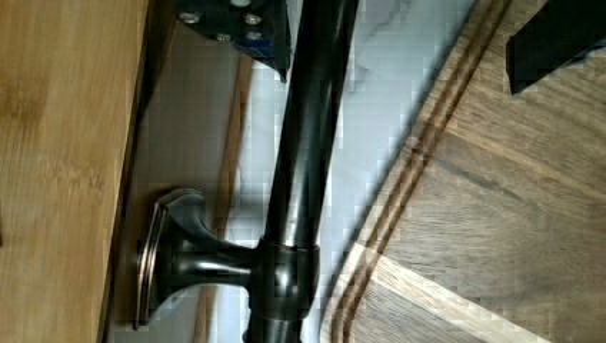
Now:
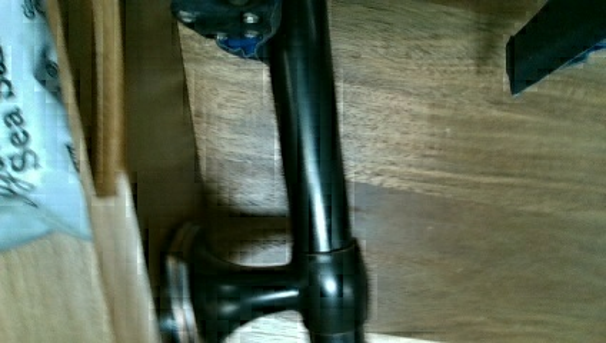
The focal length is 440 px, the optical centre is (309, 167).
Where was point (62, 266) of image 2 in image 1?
[474, 275]
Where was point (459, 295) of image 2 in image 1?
out of view
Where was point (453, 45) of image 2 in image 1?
out of view
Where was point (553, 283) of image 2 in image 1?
out of view
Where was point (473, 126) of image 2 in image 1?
out of view
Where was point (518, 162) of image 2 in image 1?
out of view
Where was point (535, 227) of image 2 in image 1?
out of view
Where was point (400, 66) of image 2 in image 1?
out of view
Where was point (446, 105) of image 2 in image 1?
out of view
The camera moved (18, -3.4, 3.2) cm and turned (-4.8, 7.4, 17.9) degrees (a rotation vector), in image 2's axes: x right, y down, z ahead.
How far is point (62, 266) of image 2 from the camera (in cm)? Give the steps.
Same point in image 1: (474, 275)
Lens distortion: small
Without the rotation = (474, 275) rotated by (4.8, -7.4, -17.9) degrees = (429, 189)
Shift in x = 429 - 62 = 367 px
Pixels from centre = 429 - 309 = 120 px
Depth = (focal length * move right - pixels from centre * move ahead) / shift = (440 * 18 - 120 * 3.2) / 367 = (7920 - 384) / 367 = 7536 / 367 = 20.5 cm
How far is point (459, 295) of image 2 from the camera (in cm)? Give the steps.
Same point in image 1: out of view, so can't triangulate
Estimated depth ≈ 21.8 cm
